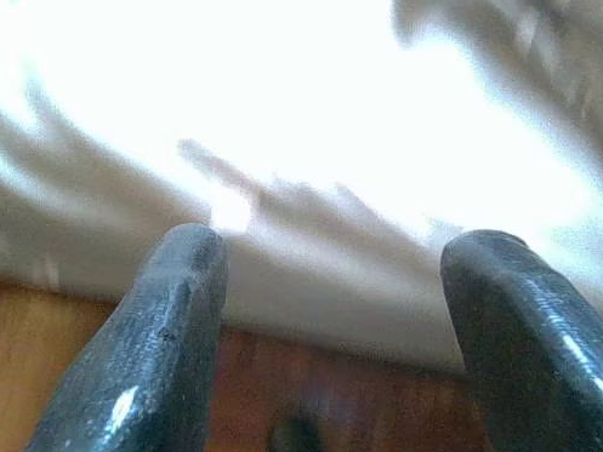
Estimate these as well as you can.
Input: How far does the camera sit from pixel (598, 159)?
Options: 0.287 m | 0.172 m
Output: 0.287 m
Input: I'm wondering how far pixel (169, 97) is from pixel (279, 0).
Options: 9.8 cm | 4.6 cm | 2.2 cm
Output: 9.8 cm
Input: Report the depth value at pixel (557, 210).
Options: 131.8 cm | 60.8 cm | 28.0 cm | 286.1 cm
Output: 28.0 cm
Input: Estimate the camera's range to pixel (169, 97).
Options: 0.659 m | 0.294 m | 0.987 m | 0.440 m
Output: 0.294 m
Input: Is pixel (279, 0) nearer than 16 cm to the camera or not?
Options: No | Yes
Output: No
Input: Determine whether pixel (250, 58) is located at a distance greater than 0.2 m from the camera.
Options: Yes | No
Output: Yes
